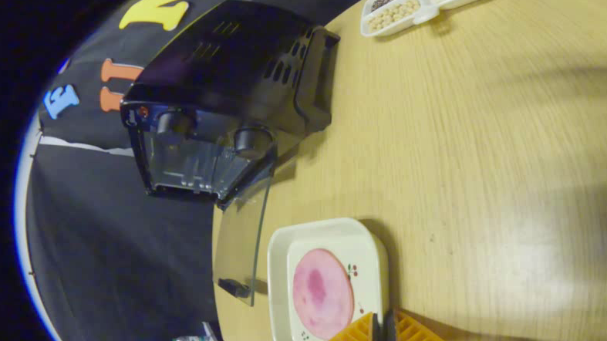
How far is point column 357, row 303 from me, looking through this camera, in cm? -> roughly 14.3 cm
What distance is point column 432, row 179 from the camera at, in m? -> roughly 0.129 m
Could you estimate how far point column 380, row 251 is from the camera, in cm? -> roughly 13.5 cm
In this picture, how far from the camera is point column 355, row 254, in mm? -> roughly 161 mm
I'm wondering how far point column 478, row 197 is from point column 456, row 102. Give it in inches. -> roughly 2.8 in
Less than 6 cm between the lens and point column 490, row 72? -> no
